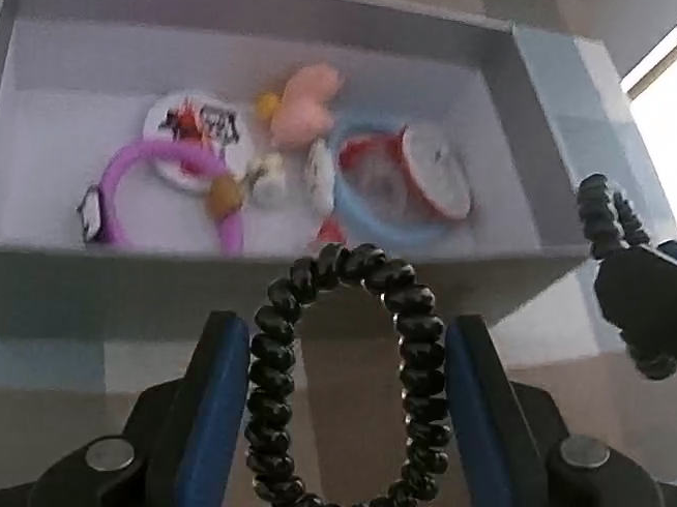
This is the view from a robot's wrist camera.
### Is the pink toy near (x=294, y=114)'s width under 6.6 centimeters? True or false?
true

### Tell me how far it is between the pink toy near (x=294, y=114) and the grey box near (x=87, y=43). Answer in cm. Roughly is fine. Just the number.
8

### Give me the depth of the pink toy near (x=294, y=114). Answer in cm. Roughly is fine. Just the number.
23

